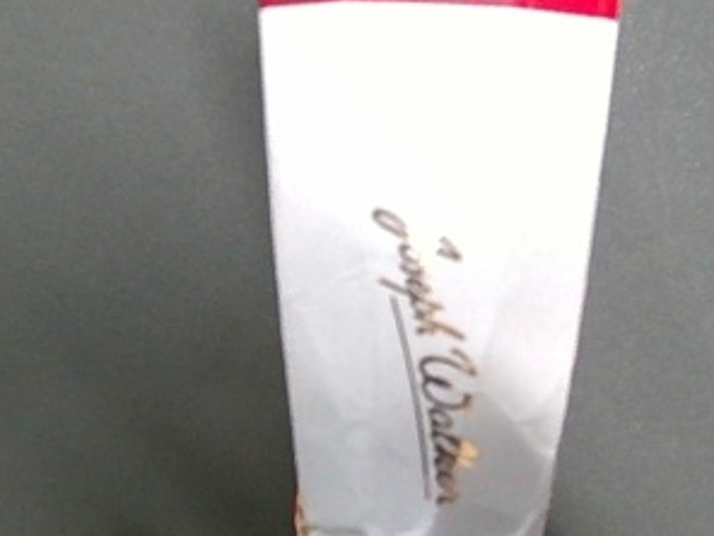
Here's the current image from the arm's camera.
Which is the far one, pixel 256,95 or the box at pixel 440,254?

pixel 256,95

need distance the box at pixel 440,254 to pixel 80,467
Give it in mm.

142 mm

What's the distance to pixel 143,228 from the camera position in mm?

210 mm

